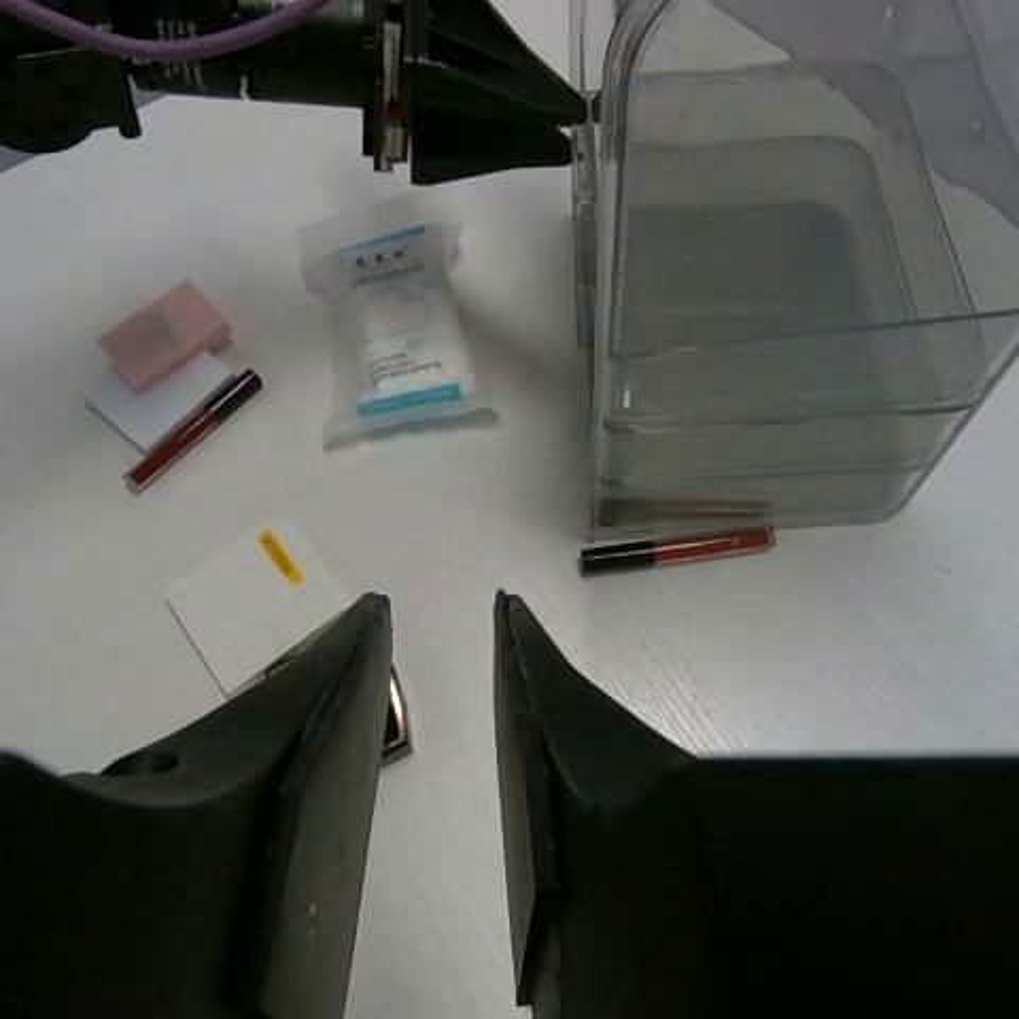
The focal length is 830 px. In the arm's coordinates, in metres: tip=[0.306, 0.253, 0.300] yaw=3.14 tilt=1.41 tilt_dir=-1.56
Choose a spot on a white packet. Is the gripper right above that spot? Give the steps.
White packet: pixel (378, 260)
Spot straight below the gripper: (515, 852)
Gap right in the picture ≈ -0.078 m
Gap up in the picture ≈ 0.342 m
Picture right, in the arm's axes = (cos(yaw), sin(yaw)) = (cos(3.14), sin(3.14)) = (-1.000, 0.002)
Picture up, in the arm's axes = (-sin(yaw), cos(yaw)) = (-0.002, -1.000)
Move = gap right * picture right + gap up * picture up = -0.078 * (-1.000, 0.002) + 0.342 * (-0.002, -1.000) = (0.077, -0.342) m
Goal = tip + move = (0.306, 0.253) + (0.077, -0.342) = (0.383, -0.089) m
Length of the move = sqrt(0.077^2 + (-0.342)^2) = 0.351 m
Lined up (within 0.02 m)? 0.351 >= 0.02, so no
